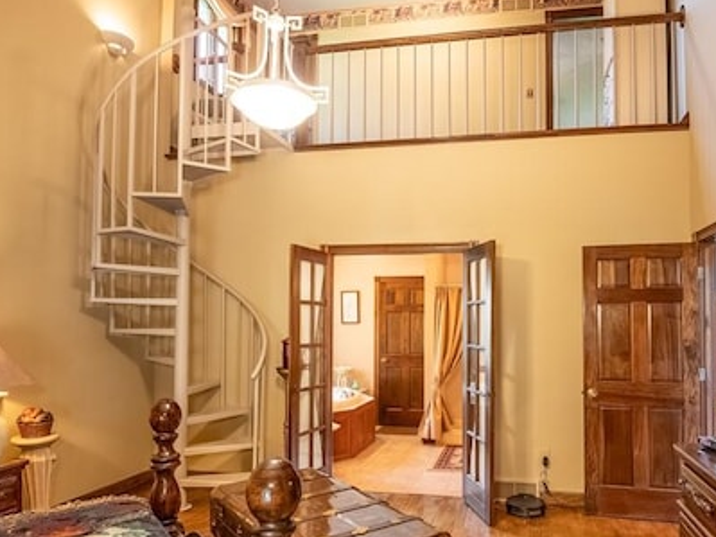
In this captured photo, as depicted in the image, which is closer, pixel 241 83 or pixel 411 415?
pixel 241 83

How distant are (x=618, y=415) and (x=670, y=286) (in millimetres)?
1018

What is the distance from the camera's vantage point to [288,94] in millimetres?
2720

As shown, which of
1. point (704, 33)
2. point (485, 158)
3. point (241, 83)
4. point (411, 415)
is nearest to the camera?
point (241, 83)

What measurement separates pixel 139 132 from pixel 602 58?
450 centimetres

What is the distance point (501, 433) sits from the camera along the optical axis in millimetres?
4024

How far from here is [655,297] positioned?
11.8 ft

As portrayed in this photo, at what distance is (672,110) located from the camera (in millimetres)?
4171

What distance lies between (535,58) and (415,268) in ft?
9.78

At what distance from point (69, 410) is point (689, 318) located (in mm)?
4420

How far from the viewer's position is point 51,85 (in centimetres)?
390

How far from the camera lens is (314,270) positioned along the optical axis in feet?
14.3

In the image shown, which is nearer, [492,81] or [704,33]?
[704,33]

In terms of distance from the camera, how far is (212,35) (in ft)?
17.0

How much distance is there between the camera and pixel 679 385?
3.46 m

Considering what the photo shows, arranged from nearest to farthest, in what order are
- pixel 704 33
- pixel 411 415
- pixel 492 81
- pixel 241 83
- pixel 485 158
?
pixel 241 83 → pixel 704 33 → pixel 485 158 → pixel 492 81 → pixel 411 415

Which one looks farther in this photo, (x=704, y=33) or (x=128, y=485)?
(x=128, y=485)

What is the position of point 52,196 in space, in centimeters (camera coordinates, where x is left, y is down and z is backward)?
(201, -46, -385)

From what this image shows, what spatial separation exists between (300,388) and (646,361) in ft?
8.46

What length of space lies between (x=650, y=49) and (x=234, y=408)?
15.1 ft

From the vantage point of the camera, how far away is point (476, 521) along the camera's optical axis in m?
3.59

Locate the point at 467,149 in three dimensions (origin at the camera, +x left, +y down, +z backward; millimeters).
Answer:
(-910, -957, -4286)

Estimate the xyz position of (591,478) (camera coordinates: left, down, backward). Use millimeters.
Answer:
(-1729, 1557, -3602)
